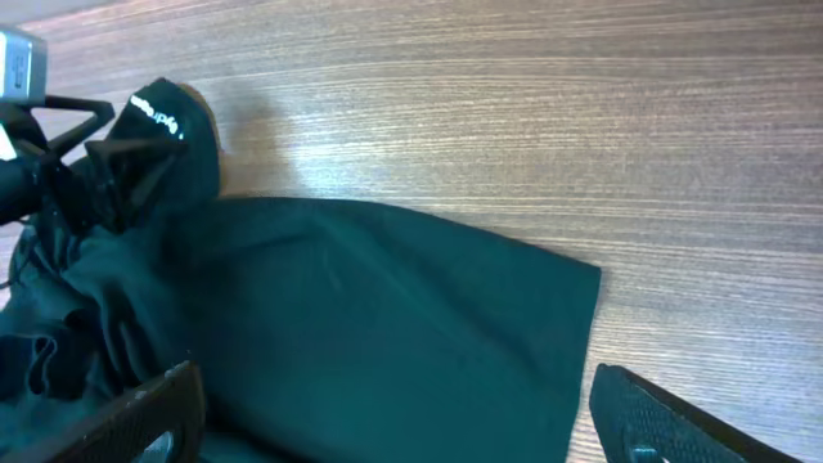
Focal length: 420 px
Input: Is the gap between the fingertips and the fabric seen at x=378, y=326 smaller than 9 centimetres? Write 1 for yes and 0 for no.
Output: 0
